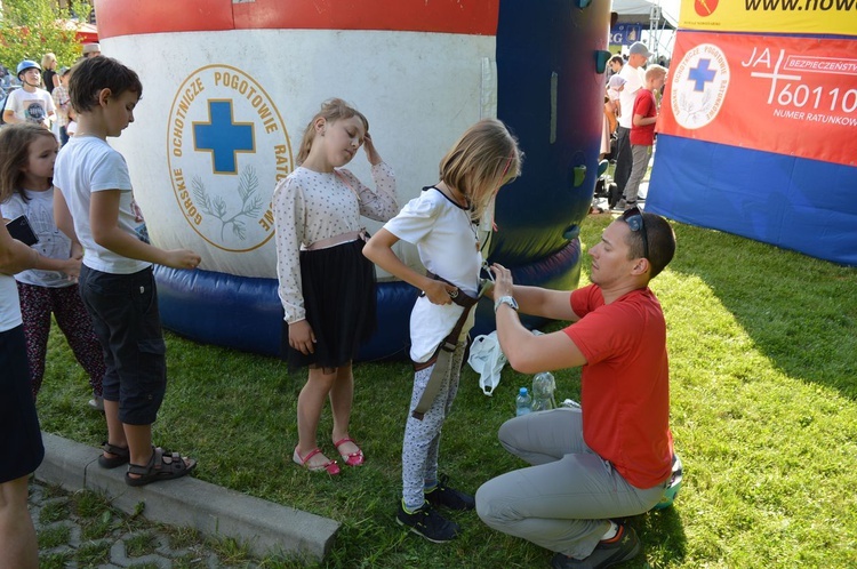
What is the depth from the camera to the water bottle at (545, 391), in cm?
331.8
